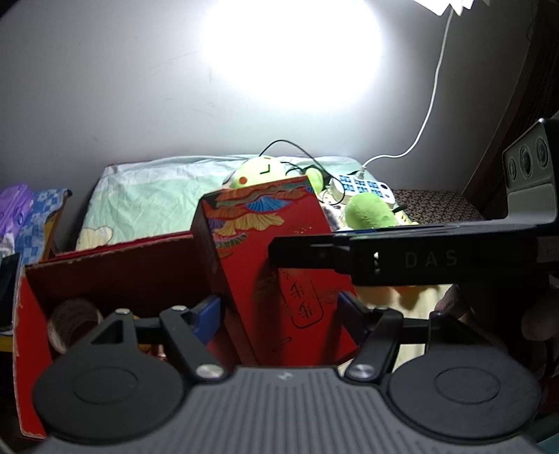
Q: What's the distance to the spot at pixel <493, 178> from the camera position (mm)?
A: 1237
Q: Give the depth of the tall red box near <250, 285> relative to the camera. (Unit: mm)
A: 138
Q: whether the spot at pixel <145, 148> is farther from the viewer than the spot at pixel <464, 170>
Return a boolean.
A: False
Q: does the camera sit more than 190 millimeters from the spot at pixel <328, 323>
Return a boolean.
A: False
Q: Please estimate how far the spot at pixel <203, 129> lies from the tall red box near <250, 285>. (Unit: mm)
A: 584
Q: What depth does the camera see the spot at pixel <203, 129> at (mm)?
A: 605
